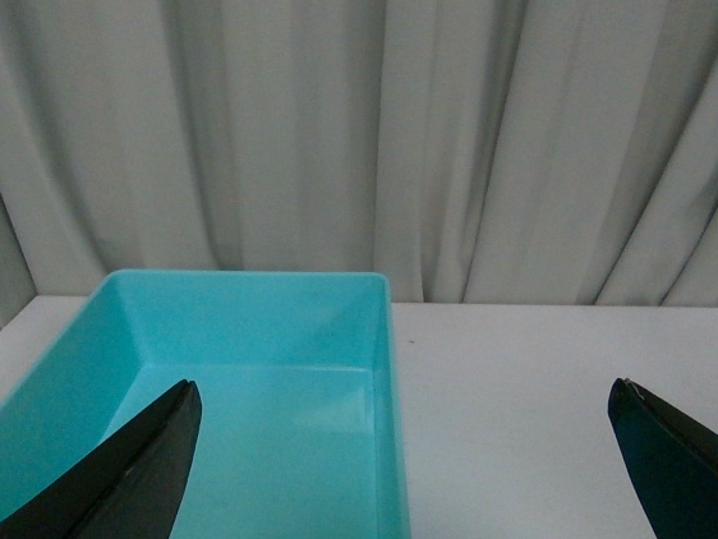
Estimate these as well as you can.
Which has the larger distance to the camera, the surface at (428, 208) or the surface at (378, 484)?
Of the two, the surface at (428, 208) and the surface at (378, 484), the farther is the surface at (428, 208).
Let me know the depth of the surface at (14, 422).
The surface at (14, 422) sits 312 millimetres from the camera.
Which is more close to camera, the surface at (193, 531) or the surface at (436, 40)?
Between the surface at (193, 531) and the surface at (436, 40), the lens is nearest to the surface at (193, 531).
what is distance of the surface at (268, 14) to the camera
The surface at (268, 14) has a depth from the camera of 412 millimetres.
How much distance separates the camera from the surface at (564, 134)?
From where the picture was taken, the surface at (564, 134) is about 468 millimetres away.
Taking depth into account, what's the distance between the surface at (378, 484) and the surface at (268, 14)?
A string stretched from the surface at (378, 484) to the surface at (268, 14) would measure 374 millimetres.
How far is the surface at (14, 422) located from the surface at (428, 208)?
Taking depth into account, the surface at (14, 422) and the surface at (428, 208) are 379 millimetres apart.
